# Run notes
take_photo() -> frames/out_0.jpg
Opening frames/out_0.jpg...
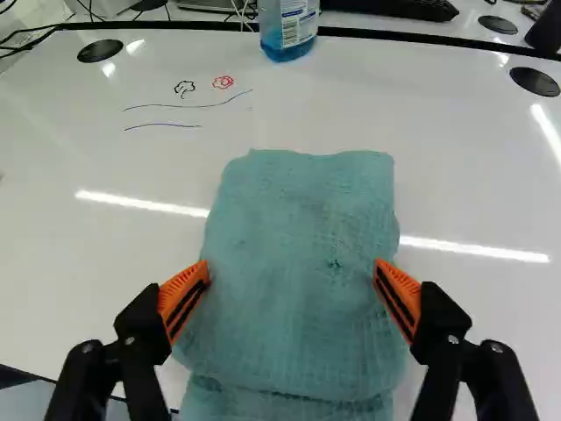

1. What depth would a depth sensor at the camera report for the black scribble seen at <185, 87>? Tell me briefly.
Roughly 342 millimeters from the viewpoint.
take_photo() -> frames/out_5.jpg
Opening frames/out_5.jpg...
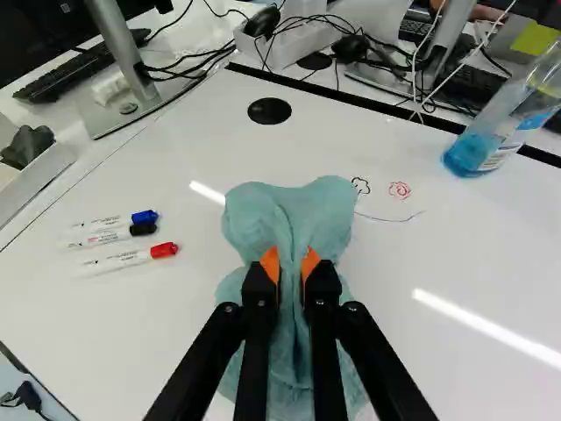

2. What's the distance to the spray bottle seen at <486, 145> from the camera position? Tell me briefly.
Its depth is about 290 millimeters.
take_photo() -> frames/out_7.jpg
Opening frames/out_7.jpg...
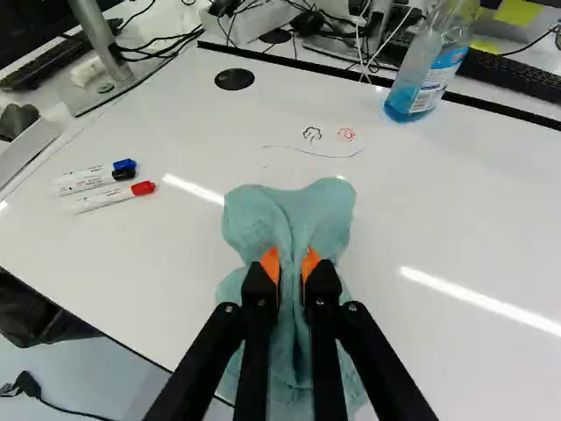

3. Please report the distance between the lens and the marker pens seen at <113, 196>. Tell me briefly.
Estimated at 301 millimeters.
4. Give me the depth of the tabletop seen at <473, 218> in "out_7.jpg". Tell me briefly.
The camera is 300 millimeters from the tabletop seen at <473, 218> in "out_7.jpg".
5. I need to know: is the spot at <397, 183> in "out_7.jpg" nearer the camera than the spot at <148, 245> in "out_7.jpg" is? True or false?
False
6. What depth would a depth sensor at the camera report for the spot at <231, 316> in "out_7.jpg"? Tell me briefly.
The spot at <231, 316> in "out_7.jpg" sits about 118 millimeters away.
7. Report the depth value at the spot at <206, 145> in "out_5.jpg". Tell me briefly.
Estimated at 377 millimeters.
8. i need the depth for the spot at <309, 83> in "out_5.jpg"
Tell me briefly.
Looks like 469 millimeters.
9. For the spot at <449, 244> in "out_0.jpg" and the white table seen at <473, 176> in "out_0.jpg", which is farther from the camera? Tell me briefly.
The white table seen at <473, 176> in "out_0.jpg" is deeper.
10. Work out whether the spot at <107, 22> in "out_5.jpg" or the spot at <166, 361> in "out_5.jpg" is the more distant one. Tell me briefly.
the spot at <107, 22> in "out_5.jpg"
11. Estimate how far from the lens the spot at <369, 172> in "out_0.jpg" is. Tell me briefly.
Maybe 202 millimeters.
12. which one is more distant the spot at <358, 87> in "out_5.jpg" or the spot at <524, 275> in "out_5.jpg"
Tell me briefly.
the spot at <358, 87> in "out_5.jpg"
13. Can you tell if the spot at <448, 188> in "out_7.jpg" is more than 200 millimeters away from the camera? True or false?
True
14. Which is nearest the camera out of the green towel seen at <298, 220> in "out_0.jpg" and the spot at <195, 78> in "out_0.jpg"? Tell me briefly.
the green towel seen at <298, 220> in "out_0.jpg"
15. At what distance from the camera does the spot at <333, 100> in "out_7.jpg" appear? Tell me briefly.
About 436 millimeters from the camera.
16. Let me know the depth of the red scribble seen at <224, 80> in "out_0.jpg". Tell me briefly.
351 millimeters from the camera.
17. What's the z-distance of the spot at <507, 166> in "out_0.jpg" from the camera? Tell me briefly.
Estimated at 262 millimeters.
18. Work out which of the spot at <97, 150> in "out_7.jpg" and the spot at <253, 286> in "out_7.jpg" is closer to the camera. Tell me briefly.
I'd say the spot at <253, 286> in "out_7.jpg".
